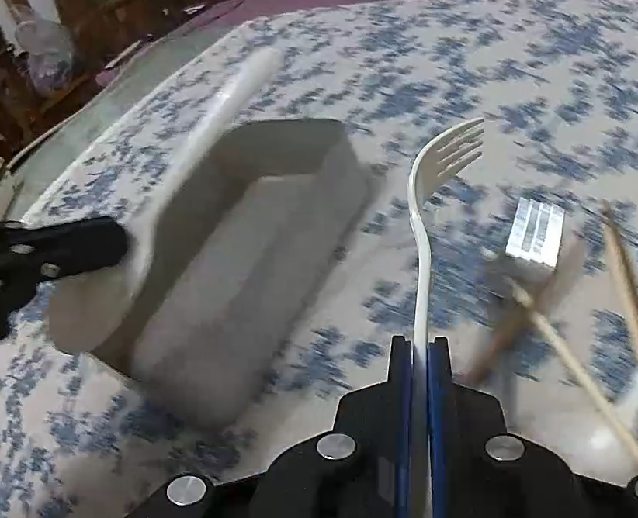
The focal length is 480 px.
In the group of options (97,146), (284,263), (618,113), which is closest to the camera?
(284,263)

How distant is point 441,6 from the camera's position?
0.552 metres

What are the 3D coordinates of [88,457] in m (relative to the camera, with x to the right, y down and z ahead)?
(-0.157, 0.128, 0.270)

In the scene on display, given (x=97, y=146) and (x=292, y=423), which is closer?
(x=292, y=423)

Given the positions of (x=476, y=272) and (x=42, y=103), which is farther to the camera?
(x=42, y=103)

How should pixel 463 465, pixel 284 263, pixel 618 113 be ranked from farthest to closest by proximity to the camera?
pixel 618 113 > pixel 284 263 > pixel 463 465

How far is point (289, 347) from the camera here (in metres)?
0.269

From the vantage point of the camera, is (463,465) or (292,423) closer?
(463,465)

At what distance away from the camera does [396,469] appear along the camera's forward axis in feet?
0.256

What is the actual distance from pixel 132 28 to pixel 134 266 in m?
1.866

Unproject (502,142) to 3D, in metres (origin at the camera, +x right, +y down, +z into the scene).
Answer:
(0.130, -0.085, 0.319)

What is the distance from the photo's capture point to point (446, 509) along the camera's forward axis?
0.067 meters

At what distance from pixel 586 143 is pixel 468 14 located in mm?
312

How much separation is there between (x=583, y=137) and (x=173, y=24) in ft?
5.832

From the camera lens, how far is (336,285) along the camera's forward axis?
0.945 ft

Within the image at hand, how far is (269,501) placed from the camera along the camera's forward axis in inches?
2.72

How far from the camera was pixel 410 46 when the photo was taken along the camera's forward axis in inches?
19.22

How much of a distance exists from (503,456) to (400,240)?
22.4 centimetres

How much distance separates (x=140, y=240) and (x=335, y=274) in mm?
132

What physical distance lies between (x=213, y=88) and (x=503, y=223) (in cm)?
47.9

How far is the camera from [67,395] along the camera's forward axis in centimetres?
31.6

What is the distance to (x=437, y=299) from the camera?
253mm

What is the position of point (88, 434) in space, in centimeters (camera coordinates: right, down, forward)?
(-16.2, 11.7, 28.3)
